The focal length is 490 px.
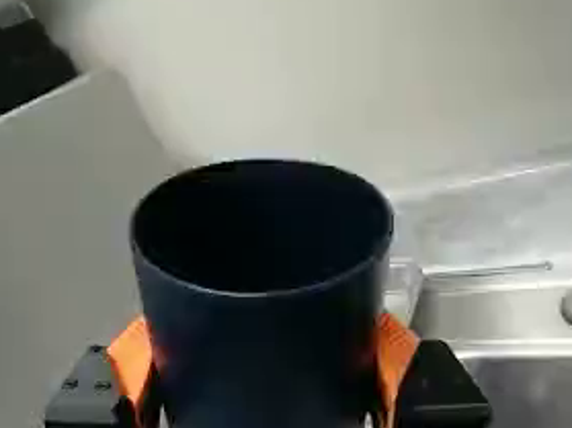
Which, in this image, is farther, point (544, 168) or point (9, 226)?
point (544, 168)

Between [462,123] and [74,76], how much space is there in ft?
1.263

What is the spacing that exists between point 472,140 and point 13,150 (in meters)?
0.407

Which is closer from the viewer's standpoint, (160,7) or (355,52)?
(355,52)

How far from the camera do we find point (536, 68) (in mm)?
429

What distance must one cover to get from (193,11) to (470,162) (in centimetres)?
31.9

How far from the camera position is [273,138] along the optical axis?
56.1 cm

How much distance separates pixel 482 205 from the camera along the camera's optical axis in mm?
481

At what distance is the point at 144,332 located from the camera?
0.514 feet

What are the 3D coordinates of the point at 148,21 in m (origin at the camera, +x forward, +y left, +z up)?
(0.540, 0.152, 0.210)

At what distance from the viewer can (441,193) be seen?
1.613 feet

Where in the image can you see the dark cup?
[265,420]

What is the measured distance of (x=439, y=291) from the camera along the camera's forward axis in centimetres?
49.5

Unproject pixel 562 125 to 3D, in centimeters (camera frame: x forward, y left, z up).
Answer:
(44.4, -23.9, 7.5)

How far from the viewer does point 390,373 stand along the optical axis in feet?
0.451

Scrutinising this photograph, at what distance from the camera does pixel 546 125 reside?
0.448 m

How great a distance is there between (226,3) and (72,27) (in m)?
0.212

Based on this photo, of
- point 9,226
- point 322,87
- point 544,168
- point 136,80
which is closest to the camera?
point 9,226
